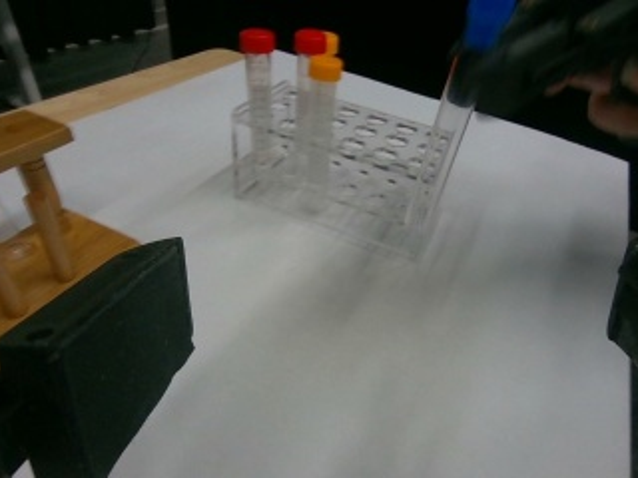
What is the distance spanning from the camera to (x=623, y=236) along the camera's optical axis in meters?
0.356

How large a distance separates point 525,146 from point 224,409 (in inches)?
16.73

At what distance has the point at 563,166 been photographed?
0.445 m

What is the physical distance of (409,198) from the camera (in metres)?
0.285

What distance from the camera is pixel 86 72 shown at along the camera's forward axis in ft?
6.571

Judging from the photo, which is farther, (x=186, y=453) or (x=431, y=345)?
(x=431, y=345)

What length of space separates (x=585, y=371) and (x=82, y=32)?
2.538 m

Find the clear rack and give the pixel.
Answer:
(355, 184)

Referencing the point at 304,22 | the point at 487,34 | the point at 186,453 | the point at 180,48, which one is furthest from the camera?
the point at 180,48

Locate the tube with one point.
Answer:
(447, 140)

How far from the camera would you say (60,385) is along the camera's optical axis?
2.27 inches

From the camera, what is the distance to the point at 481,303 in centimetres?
28.5

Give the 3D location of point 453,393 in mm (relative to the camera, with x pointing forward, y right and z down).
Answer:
(233, 75, 85)

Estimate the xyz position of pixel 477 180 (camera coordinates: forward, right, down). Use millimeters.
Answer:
(410, 155, -57)

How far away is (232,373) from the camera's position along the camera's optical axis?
236 millimetres

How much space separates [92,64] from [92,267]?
85.61 inches

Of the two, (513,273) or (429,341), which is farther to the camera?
(513,273)

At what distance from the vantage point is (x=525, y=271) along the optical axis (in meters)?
0.312
